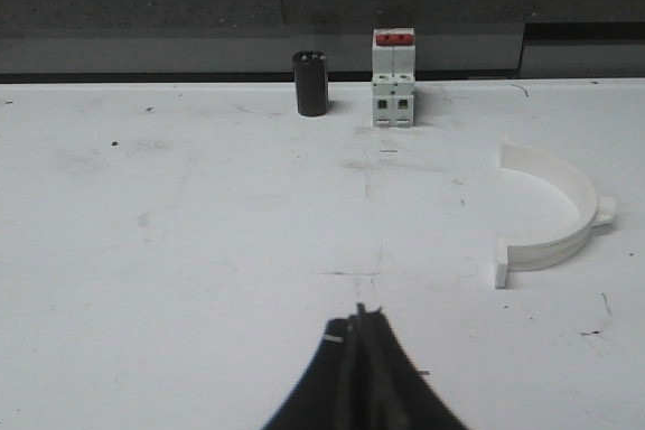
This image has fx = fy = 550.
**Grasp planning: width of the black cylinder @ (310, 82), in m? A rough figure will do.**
Close to 0.03 m.

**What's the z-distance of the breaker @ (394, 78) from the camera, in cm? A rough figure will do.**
Somewhere near 45 cm.

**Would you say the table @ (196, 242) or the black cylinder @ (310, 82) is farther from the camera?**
The black cylinder is farther.

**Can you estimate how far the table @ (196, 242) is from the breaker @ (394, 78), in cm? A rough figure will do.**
It's about 21 cm.

